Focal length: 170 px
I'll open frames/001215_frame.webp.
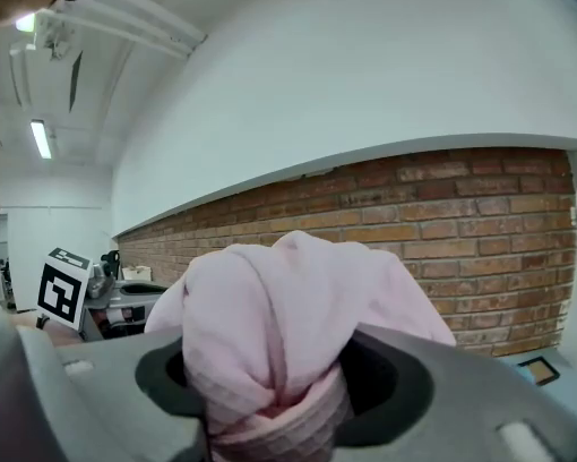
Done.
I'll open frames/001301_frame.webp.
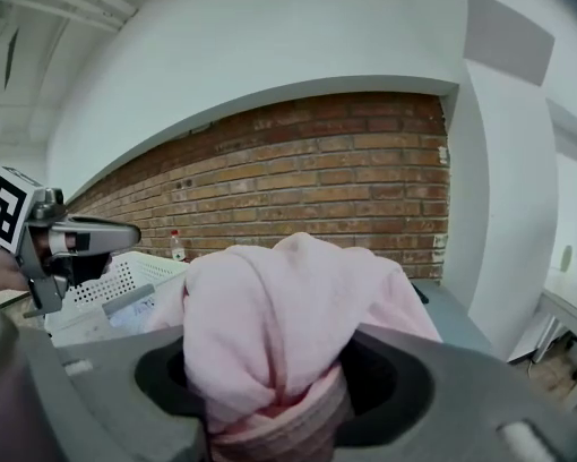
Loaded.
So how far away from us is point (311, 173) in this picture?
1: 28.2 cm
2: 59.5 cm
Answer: 2
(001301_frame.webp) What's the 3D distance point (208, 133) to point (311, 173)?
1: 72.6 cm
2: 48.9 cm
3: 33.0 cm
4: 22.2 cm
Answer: 2
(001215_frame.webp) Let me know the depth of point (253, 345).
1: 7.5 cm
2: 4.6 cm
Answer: 1
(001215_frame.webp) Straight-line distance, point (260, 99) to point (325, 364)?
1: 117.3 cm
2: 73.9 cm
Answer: 2
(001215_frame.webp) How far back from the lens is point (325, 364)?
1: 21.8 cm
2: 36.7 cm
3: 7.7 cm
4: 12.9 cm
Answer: 3
